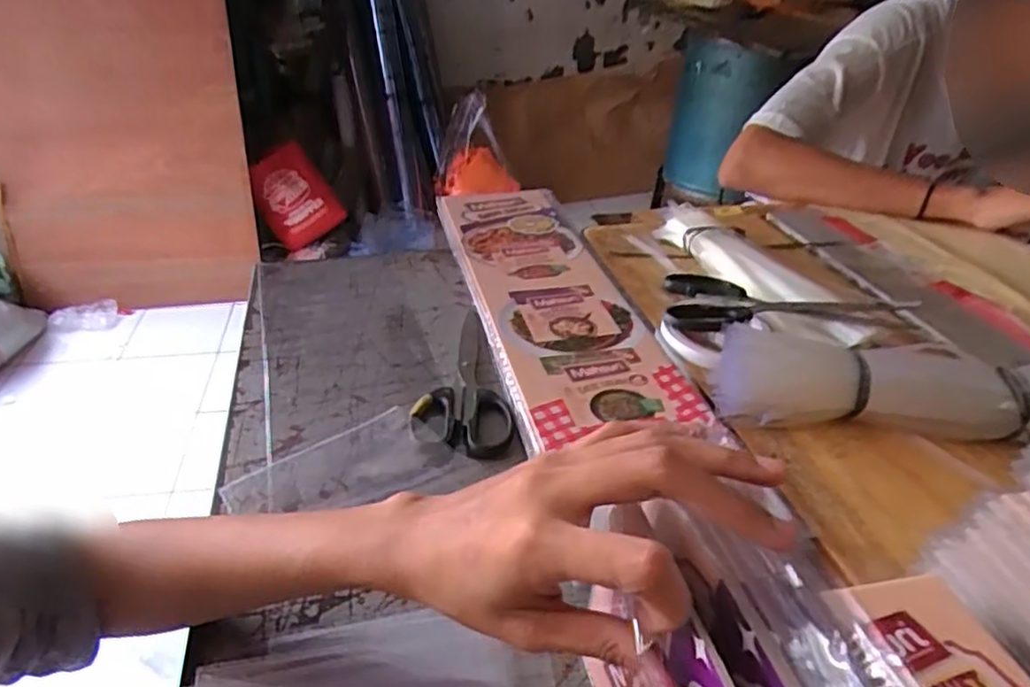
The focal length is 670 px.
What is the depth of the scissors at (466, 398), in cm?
54.8
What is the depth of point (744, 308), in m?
0.586
